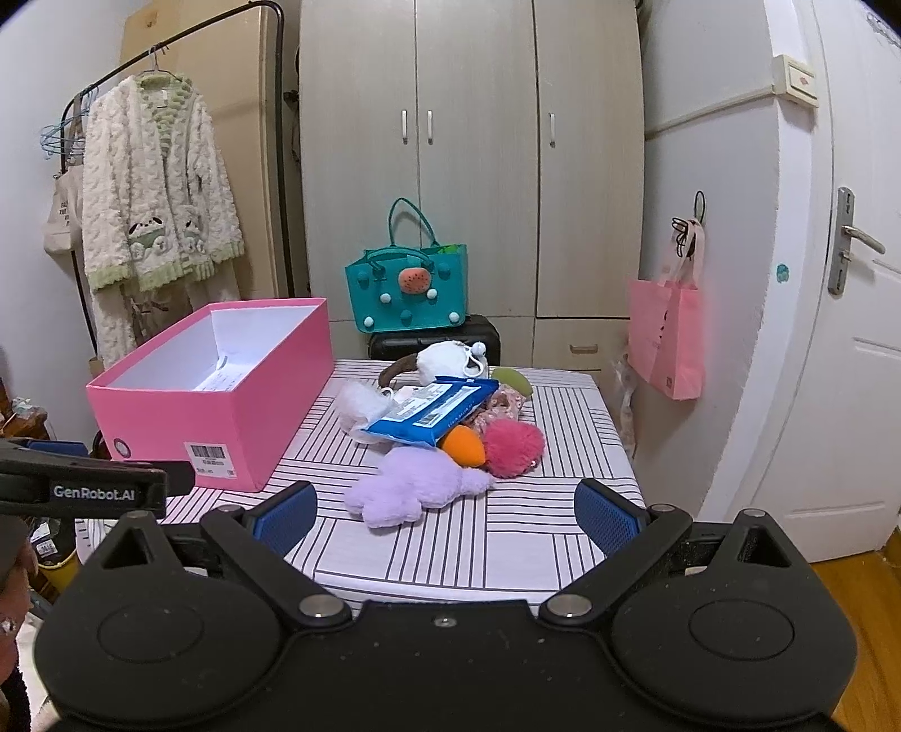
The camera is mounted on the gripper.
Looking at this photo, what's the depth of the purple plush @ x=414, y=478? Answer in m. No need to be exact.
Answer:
0.34
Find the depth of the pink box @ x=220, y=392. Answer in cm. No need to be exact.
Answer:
31
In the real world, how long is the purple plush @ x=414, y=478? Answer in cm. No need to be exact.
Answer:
10
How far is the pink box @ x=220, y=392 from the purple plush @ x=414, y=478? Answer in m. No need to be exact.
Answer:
0.18
